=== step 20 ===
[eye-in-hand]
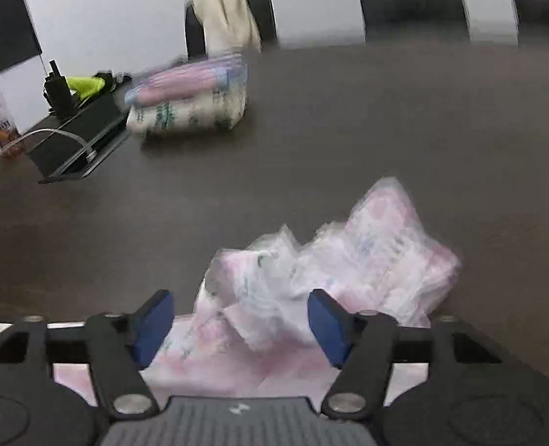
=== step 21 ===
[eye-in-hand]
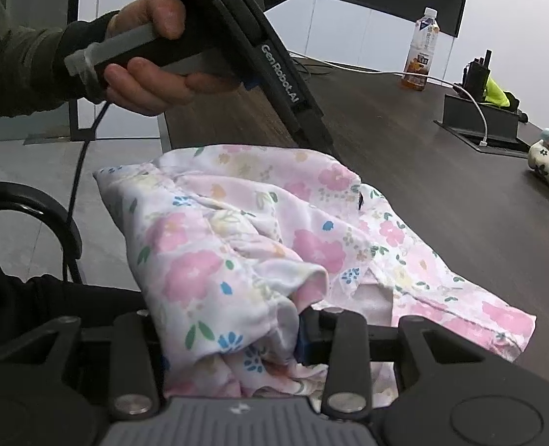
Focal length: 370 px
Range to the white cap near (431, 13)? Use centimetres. 74.1cm
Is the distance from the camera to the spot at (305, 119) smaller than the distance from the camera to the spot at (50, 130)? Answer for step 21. yep
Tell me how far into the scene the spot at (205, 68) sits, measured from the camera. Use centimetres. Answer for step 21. 22.7cm
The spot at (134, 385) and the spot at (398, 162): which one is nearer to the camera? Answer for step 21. the spot at (134, 385)
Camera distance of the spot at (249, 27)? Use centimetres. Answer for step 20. 163.1cm
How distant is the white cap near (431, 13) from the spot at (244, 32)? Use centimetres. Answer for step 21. 81.1cm
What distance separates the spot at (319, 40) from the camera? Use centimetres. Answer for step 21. 202.2cm
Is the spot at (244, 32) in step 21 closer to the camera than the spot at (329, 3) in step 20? yep
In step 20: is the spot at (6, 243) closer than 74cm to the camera yep
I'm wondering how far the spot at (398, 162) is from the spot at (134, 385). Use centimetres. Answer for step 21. 36.7cm
